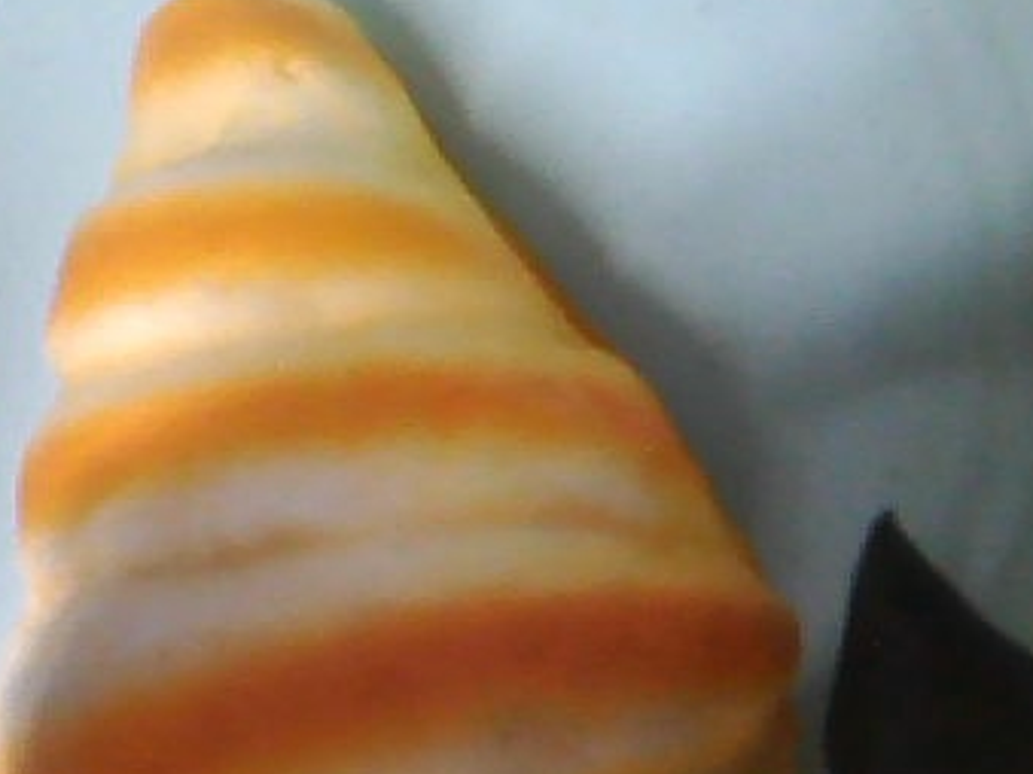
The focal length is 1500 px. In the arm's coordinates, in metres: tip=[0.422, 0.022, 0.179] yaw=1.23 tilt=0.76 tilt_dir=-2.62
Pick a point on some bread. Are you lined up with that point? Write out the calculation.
Bread: at (391, 726)
Where the gripper would land, going straight down: (376, 705)
Error right in the picture ≈ 0.002 m
Error up in the picture ≈ 0.000 m
Picture right, in the arm's axes = (cos(yaw), sin(yaw)) = (cos(1.23), sin(1.23)) = (0.334, 0.942)
Picture up, in the arm's axes = (-sin(yaw), cos(yaw)) = (-0.942, 0.334)
Move = error right · picture right + error up · picture up = 0.002 · (0.334, 0.942) + 0.000 · (-0.942, 0.334) = (0.001, 0.002) m
Goal = tip + move = (0.422, 0.022) + (0.001, 0.002) = (0.423, 0.024) m
Length of the move = √(0.001² + 0.002²) = 0.002 m
Lined up (within 0.02 m)? 0.002 < 0.02, so yes
